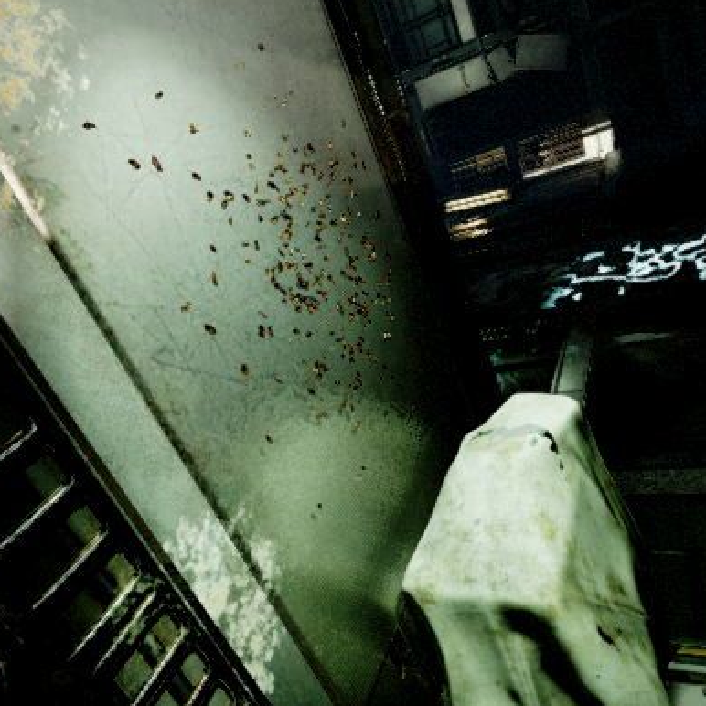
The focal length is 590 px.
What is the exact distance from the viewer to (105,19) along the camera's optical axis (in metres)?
1.35

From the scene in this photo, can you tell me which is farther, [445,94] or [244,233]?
[445,94]

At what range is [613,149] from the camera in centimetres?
1153

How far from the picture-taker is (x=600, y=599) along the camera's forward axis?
159cm

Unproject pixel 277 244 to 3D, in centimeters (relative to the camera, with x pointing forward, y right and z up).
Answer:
(177, -23, 32)

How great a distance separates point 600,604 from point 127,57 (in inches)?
72.2

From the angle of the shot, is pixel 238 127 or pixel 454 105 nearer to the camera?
pixel 238 127

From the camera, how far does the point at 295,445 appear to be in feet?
5.56

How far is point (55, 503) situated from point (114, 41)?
1.03m

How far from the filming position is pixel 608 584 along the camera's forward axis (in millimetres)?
1684

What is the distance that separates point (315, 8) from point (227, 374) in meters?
1.49

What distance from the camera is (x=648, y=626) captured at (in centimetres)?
168

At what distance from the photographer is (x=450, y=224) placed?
11732 millimetres

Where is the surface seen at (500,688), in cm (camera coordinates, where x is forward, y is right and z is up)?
(156, 40, -92)

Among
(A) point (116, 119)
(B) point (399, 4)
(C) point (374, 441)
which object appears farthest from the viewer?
(B) point (399, 4)

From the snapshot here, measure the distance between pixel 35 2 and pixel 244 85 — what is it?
0.63 meters

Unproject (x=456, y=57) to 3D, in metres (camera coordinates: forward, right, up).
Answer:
(12.05, 2.09, 5.98)

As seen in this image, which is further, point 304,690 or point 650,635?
point 650,635

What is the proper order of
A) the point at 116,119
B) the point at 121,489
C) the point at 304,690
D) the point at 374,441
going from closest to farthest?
the point at 121,489, the point at 116,119, the point at 304,690, the point at 374,441

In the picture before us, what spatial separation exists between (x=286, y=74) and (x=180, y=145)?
644 mm

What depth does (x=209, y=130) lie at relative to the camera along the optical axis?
1.59 meters

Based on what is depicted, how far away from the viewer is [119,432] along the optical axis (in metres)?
1.18

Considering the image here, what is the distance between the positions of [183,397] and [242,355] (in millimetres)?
238
